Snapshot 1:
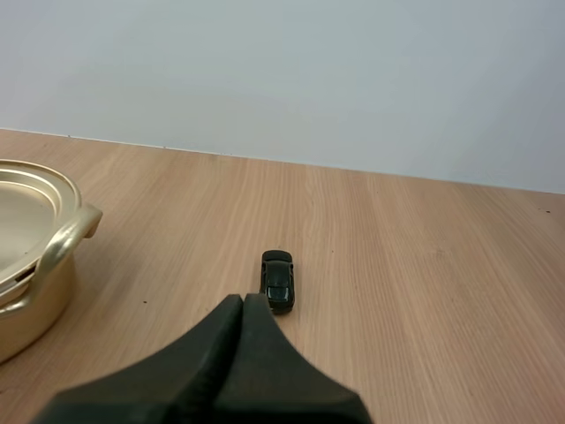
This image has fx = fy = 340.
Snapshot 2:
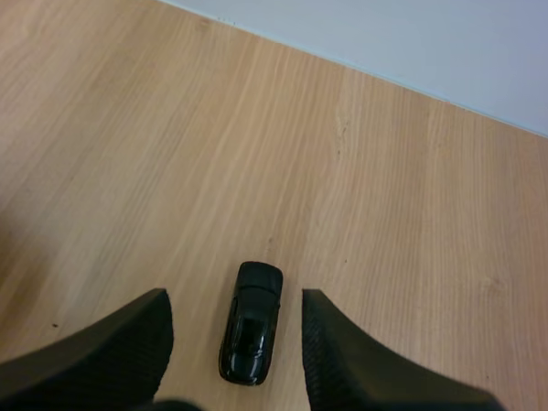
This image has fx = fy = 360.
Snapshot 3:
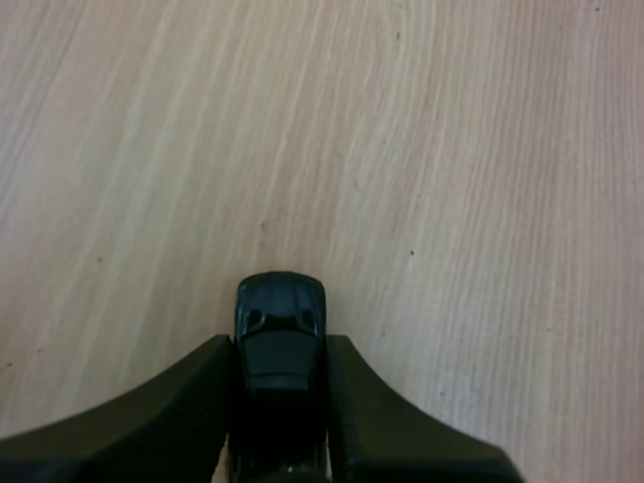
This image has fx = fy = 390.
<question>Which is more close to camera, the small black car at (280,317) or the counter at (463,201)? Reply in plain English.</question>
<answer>Of the small black car at (280,317) and the counter at (463,201), nearest the camera position is the small black car.</answer>
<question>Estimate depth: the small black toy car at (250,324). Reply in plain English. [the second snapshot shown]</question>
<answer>The estimated depth of the small black toy car at (250,324) from the camera is 18.7 cm.</answer>
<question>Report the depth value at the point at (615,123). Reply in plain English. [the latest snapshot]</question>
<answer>The point at (615,123) appears at a camera distance of 15.9 cm.</answer>
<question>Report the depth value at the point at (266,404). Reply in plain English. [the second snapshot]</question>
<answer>The depth of the point at (266,404) is 19.2 cm.</answer>
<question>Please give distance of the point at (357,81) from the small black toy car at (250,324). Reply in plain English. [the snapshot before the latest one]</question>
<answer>As the crow flies, the point at (357,81) to the small black toy car at (250,324) is 22.9 cm.</answer>
